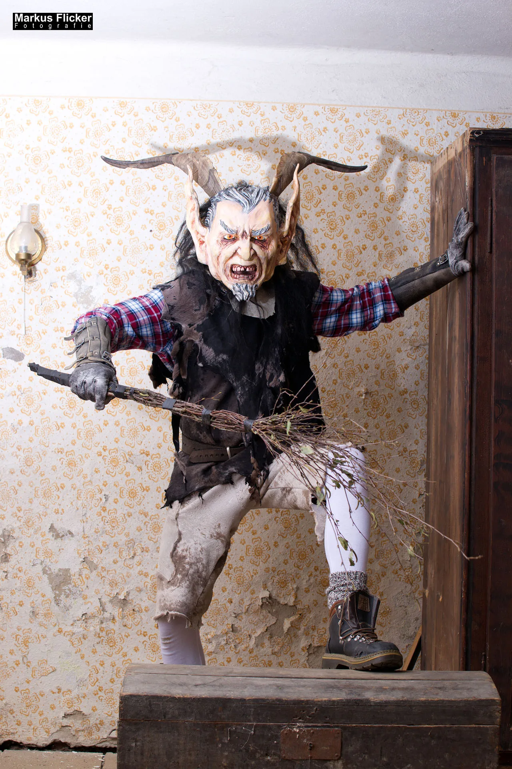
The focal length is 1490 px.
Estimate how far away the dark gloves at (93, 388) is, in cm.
408.0
